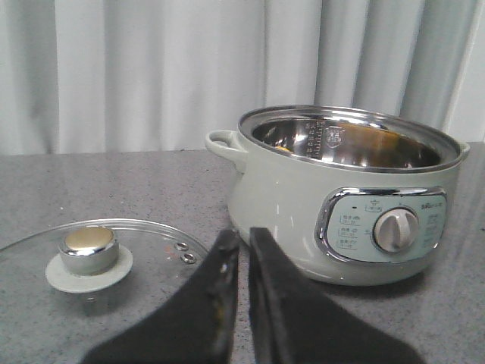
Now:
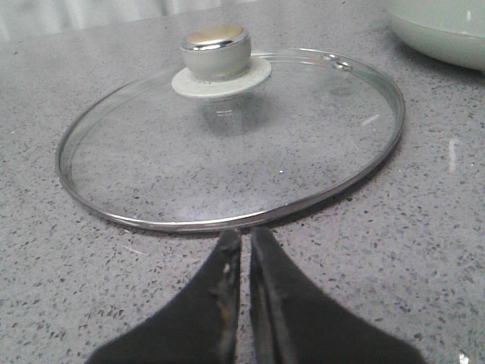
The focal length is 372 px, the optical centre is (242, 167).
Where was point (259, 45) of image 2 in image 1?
[132, 209]
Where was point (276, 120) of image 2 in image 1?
[133, 300]
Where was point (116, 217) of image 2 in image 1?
out of view
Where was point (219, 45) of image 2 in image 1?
[92, 252]
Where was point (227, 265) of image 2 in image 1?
on the gripper
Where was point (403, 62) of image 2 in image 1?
hidden
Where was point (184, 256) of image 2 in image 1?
out of view
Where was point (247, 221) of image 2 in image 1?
out of view
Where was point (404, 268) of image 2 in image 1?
out of view
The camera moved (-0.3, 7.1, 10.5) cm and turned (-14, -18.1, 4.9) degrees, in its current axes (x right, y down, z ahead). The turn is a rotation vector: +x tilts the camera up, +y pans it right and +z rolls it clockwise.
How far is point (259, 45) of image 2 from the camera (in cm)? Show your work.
Match in image 1: (132, 209)
Lens distortion: small
Corrected for the turn = (132, 209) rotated by (14, 18.1, -4.9) degrees = (253, 121)
Shift in y = 121 - 45 = 76 px
Pixels from centre = 121 - 167 = -46 px
Depth = (focal length * move down - pixels from centre * move ahead) / shift = (372 * 7.1 - (-46) * 10.5) / 76 = (2641.2 - (-483)) / 76 = 3124.2 / 76 = 41.1 cm
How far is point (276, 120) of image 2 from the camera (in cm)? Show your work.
Match in image 1: (133, 300)
Lens distortion: small
Corrected for the turn = (133, 300) rotated by (14, 18.1, -4.9) degrees = (263, 204)
Shift in y = 204 - 120 = 84 px
Pixels from centre = 204 - 167 = 37 px
Depth = (focal length * move down - pixels from centre * move ahead) / shift = (372 * 7.1 - 37 * 10.5) / 84 = (2641.2 - 388.5) / 84 = 2252.7 / 84 = 26.8 cm
